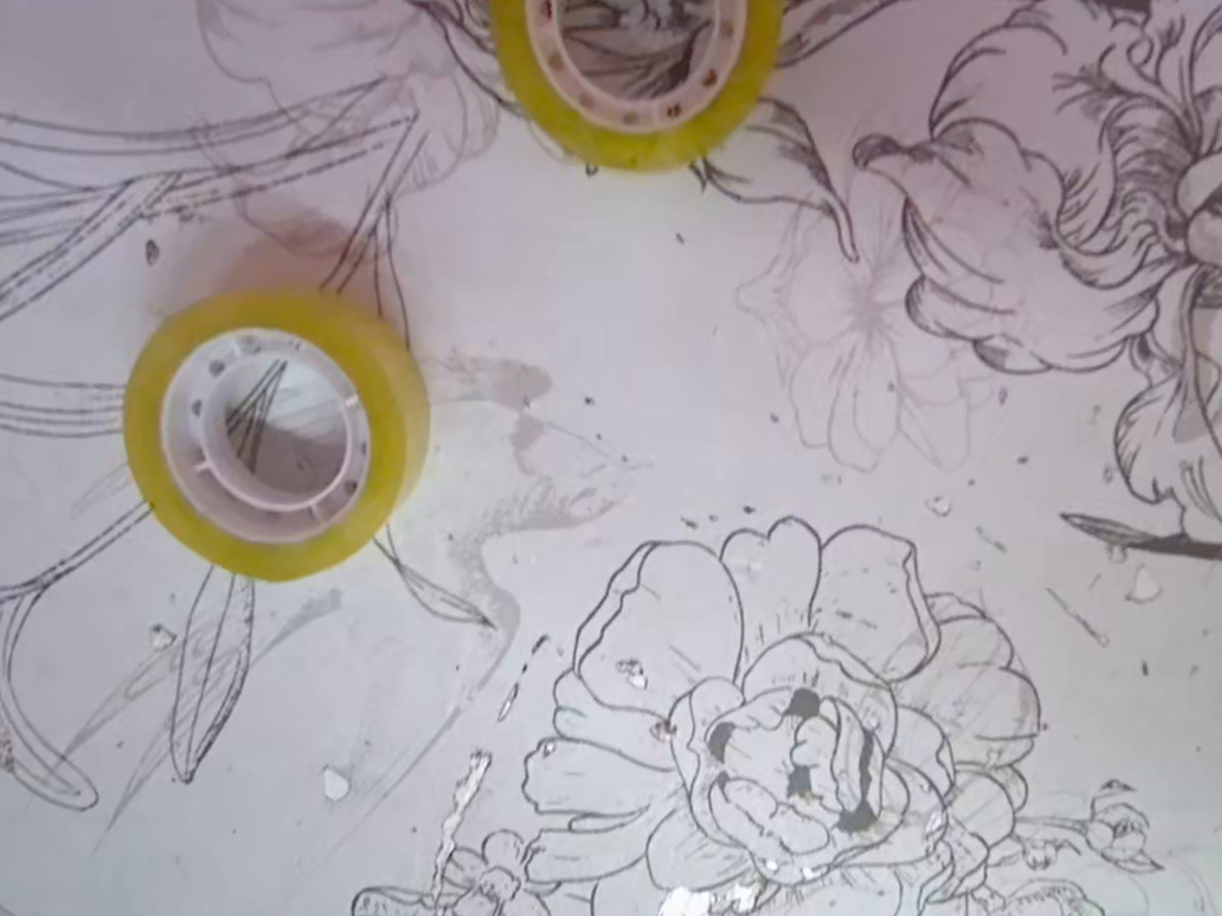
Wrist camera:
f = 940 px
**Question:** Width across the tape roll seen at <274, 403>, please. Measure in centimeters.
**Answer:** 5.0

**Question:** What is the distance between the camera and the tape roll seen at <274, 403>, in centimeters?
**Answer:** 17.8

